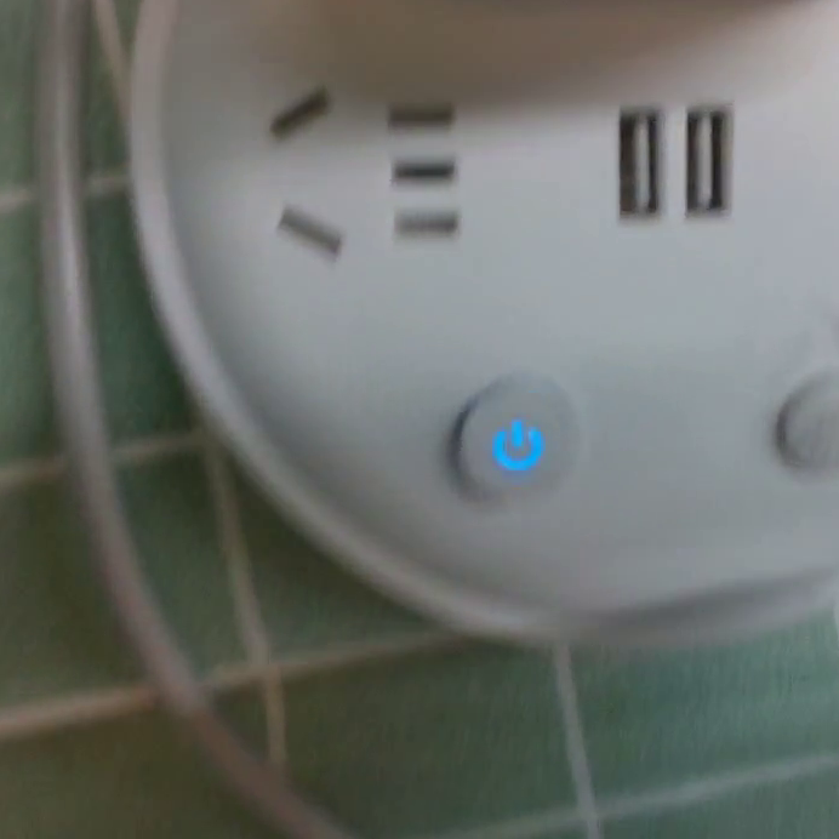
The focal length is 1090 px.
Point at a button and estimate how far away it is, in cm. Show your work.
Pixel: (514, 443)
Edges: (456, 438), (576, 438)
Size in the image = 576 - 456 = 120 px
True size ≈ 1.6 cm
Distance = focal length × true size / size in the image = 1090 × 1.6 / 120 = 14.5 cm
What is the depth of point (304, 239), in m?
0.137
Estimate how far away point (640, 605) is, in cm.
15.5
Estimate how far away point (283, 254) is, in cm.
13.7
